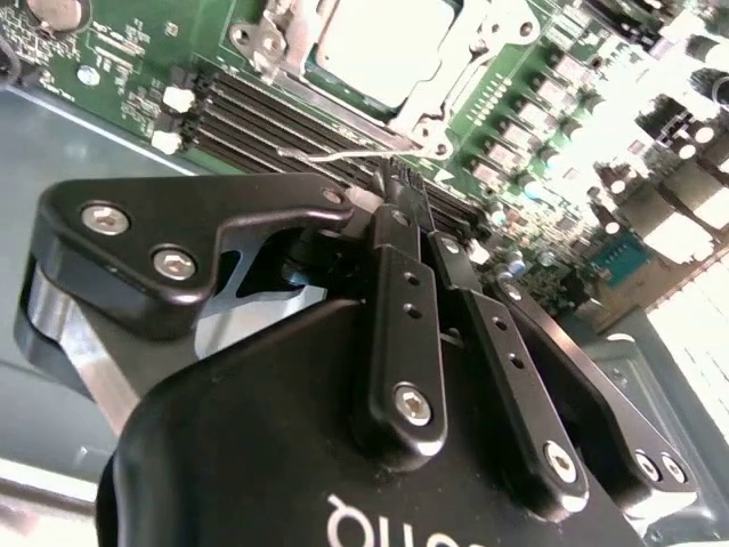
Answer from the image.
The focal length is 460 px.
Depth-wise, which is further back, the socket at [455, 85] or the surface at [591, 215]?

surface at [591, 215]

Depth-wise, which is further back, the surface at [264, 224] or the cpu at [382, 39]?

cpu at [382, 39]

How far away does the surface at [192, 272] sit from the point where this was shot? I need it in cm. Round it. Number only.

8

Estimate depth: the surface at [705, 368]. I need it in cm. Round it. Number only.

18

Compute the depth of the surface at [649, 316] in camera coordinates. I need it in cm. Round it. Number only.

21

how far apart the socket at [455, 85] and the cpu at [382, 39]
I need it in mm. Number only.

35

